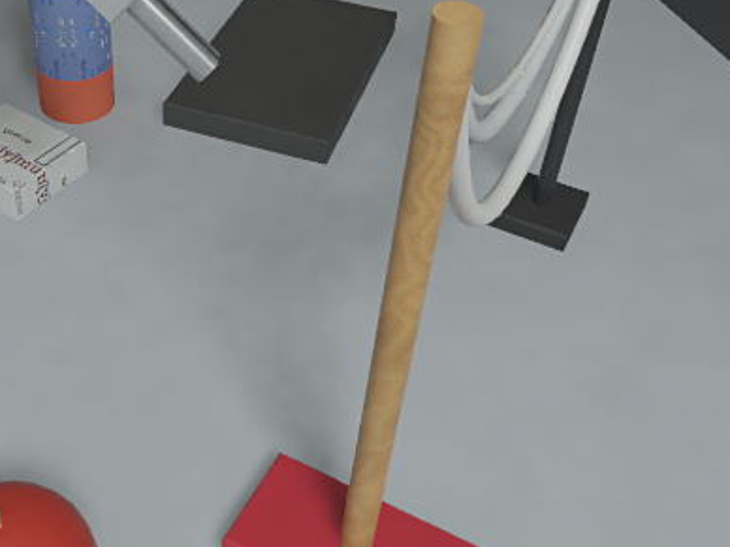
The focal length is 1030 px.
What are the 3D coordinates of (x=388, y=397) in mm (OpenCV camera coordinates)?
(9, 52, 437)

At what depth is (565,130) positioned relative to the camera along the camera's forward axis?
0.699 metres

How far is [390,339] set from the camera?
41.4 centimetres

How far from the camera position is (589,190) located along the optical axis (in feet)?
2.585

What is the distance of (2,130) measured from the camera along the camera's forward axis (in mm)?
720

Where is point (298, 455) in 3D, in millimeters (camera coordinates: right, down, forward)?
(-38, 101, 579)

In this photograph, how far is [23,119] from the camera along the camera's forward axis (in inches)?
28.83

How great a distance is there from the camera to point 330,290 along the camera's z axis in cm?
67.8

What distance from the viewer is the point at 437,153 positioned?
0.351 meters

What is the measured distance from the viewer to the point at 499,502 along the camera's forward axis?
0.574 m

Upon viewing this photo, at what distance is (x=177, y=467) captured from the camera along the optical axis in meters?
0.562
